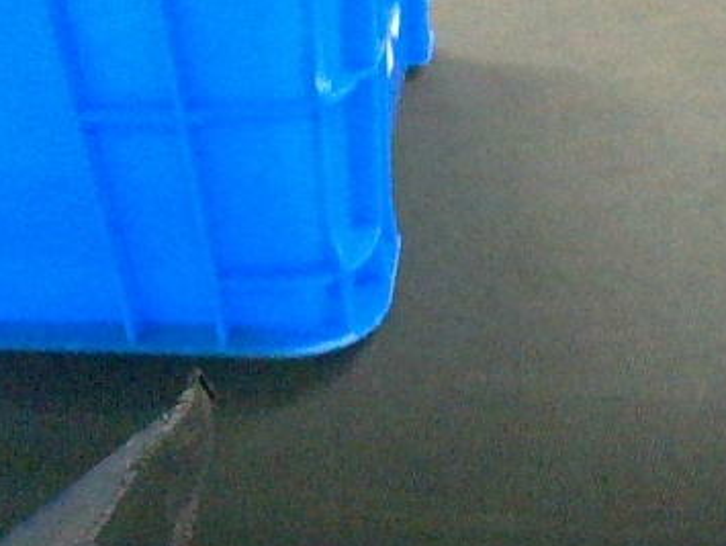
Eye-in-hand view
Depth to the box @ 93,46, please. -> 21.8 centimeters
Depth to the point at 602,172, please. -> 39.1 centimeters
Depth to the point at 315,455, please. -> 24.7 centimeters
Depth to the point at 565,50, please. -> 55.9 centimeters
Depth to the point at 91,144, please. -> 23.3 centimeters
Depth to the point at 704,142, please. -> 42.0 centimeters
